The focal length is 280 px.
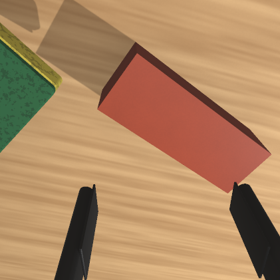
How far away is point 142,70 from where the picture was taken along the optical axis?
144mm

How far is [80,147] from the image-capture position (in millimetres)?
204

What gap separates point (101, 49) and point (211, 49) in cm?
6.8

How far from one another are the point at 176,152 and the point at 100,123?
0.060 m

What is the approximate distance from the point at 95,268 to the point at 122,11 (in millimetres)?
229

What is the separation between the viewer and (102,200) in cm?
22.8

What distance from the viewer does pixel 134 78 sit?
14.6cm

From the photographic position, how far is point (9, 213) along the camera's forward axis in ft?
0.758

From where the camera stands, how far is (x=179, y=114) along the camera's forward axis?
0.512ft

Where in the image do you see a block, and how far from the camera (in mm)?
[180,120], 158 mm

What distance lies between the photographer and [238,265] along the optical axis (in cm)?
27.2

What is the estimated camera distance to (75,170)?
213 mm

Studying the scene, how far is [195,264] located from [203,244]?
0.092 ft

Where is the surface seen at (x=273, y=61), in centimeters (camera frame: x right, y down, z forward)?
(8.4, -5.0, 17.9)

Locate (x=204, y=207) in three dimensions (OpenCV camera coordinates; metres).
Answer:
(0.054, 0.057, 0.235)
